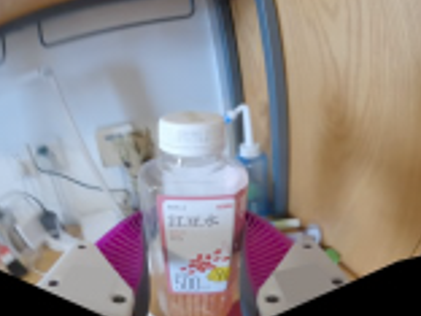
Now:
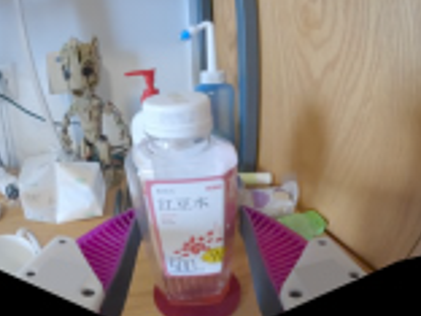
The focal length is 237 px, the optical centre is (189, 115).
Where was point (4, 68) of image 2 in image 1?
[49, 143]
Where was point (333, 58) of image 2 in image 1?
[348, 150]
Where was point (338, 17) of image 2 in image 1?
[355, 121]
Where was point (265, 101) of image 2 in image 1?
[294, 166]
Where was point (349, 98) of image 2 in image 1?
[357, 180]
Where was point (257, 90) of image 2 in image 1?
[287, 158]
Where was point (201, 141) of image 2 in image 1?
moved
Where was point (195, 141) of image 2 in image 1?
moved
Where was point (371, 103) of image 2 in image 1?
[372, 187]
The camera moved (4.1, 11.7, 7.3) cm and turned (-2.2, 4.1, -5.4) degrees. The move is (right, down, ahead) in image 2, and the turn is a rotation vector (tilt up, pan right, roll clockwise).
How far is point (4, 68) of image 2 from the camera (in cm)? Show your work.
Match in image 1: (49, 143)
Lens distortion: too large to triangulate
Depth by eye ~ 38.7 cm
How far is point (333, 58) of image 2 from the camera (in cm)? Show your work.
Match in image 1: (348, 150)
Lens distortion: too large to triangulate
Depth by eye ~ 21.1 cm
